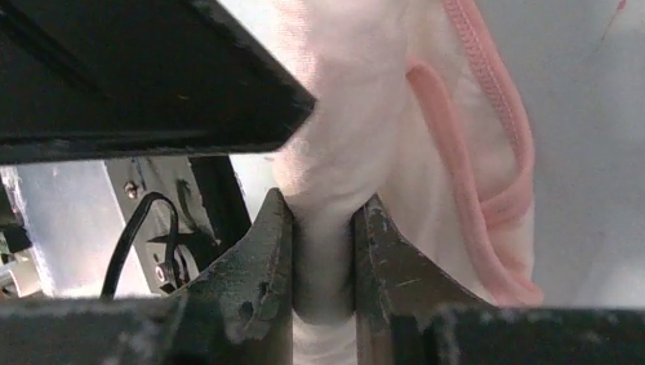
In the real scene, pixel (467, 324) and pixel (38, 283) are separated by 803 mm, point to point.
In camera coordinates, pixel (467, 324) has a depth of 35 mm.
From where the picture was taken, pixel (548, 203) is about 132 mm away.
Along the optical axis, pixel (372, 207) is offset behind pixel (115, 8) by 43 mm.
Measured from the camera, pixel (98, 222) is 426 mm away.
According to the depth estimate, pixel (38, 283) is 733 mm from the camera.
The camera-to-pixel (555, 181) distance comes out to 129 mm.
